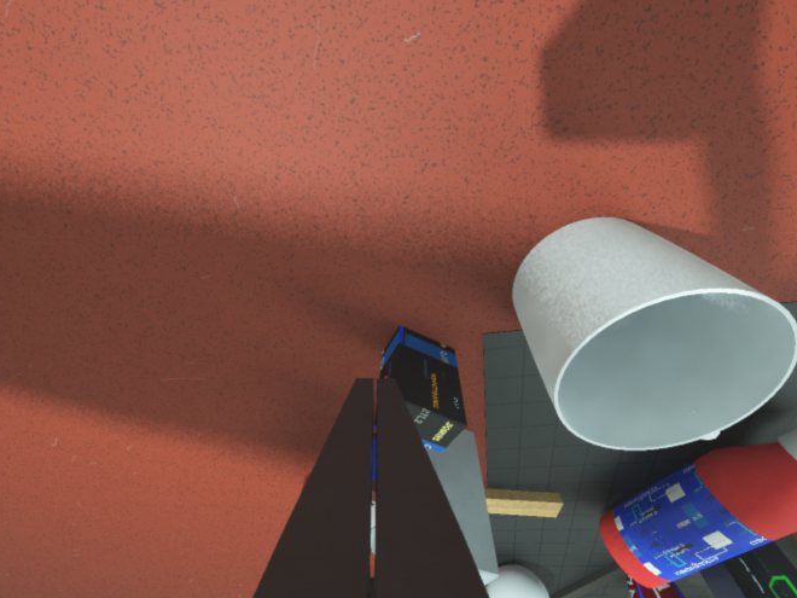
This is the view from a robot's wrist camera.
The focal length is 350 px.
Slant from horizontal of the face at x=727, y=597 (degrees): 90
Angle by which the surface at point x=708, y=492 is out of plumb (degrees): 10
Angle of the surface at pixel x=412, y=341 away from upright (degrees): 0
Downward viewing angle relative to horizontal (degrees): 60
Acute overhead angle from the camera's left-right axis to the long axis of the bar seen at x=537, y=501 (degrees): 1
